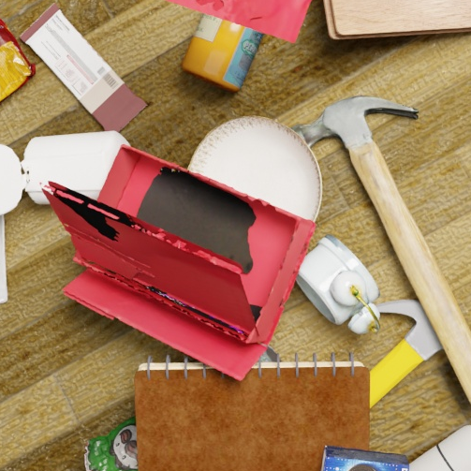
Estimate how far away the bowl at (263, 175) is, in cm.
88.7
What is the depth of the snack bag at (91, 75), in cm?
95.1
